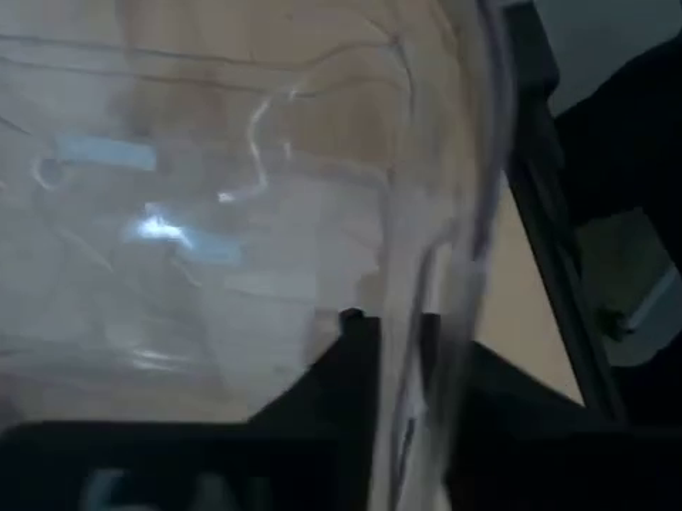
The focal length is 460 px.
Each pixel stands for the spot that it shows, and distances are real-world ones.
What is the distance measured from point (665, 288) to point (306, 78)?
3.500ft

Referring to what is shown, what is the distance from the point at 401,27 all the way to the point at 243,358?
22.8cm

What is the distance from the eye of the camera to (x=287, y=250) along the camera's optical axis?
28.5 cm

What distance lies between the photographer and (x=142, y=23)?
30.5 cm

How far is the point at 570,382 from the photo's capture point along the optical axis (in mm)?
259

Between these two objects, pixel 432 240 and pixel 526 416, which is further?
pixel 432 240

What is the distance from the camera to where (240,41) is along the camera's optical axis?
29.9 centimetres

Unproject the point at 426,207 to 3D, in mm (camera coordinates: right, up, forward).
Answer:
(53, 29, 279)

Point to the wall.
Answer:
[425,354]

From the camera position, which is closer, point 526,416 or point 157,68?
point 526,416

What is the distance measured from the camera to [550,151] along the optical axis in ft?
0.817

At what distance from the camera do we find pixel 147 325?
28.7cm

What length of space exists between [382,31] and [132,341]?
24.8 centimetres

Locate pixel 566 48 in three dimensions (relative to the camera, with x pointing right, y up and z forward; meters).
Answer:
(0.502, 0.461, 0.996)

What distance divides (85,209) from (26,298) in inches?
2.62

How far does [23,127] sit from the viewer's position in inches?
12.00

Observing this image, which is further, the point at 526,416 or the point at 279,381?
the point at 279,381

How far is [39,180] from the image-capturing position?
0.301m
